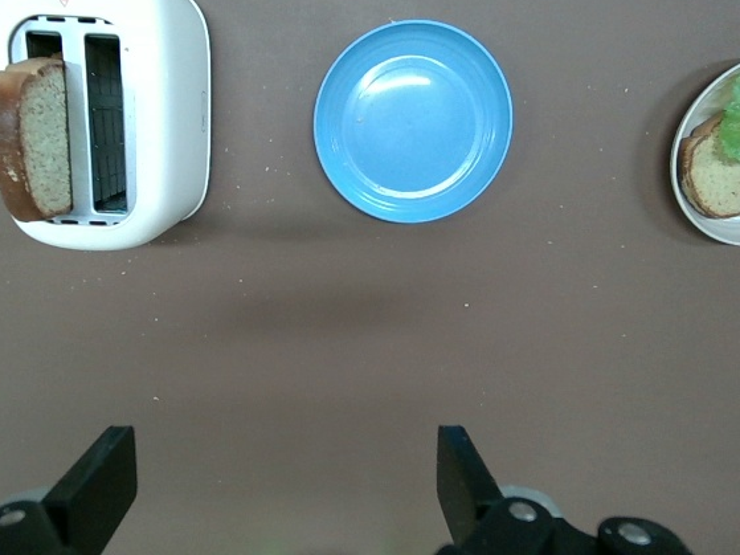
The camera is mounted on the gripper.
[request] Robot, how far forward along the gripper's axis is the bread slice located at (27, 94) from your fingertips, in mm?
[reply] 163
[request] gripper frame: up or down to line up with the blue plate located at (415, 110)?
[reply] up
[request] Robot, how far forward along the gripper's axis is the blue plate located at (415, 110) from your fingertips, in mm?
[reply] 373
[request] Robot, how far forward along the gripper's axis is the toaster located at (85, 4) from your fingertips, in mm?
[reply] 207
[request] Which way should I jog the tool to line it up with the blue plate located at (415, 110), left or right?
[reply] right
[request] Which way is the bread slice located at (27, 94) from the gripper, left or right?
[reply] left
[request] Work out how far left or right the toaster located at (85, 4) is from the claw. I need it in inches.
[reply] left: 6.0
